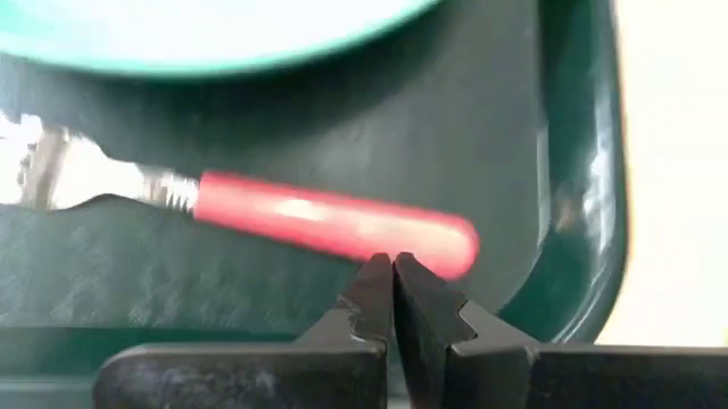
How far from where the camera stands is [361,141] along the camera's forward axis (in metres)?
0.137

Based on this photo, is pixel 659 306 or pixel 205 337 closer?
pixel 205 337

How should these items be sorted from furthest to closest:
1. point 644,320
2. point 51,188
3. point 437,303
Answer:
1. point 644,320
2. point 51,188
3. point 437,303

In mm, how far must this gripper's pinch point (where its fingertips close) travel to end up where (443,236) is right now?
23

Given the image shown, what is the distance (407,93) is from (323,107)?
0.108ft

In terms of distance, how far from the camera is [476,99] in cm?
14.6

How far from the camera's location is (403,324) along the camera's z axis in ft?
0.289

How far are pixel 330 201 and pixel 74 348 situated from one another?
0.295 feet

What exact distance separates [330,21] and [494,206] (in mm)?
90

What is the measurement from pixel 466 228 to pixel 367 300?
0.215 feet

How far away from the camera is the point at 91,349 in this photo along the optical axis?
112mm

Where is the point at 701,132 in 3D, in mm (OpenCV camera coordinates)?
(147, -33, 160)

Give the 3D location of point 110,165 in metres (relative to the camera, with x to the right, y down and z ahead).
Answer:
(-0.086, -0.014, 0.123)

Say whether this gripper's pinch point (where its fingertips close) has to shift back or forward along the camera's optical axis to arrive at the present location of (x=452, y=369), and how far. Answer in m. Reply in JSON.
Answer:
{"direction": "back", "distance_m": 0.052}

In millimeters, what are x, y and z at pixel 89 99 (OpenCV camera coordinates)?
(-95, -37, 125)

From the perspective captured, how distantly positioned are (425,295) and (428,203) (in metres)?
0.065

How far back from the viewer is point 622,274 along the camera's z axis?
0.126 meters

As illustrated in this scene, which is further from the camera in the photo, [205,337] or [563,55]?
[563,55]

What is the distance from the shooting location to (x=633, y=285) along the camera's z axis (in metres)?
0.145

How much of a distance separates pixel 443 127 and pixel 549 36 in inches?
2.40

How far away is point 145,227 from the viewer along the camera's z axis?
122mm

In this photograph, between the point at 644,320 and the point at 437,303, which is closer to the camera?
the point at 437,303

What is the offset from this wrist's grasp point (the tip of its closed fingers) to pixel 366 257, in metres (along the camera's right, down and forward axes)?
(-0.010, -0.002, 0.014)

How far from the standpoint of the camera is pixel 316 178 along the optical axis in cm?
13.3

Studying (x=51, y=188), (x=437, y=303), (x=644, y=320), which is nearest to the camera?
(x=437, y=303)

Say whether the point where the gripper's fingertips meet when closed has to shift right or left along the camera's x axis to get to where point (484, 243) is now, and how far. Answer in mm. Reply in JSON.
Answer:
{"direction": "right", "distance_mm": 34}

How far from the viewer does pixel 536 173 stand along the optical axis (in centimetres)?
14.5
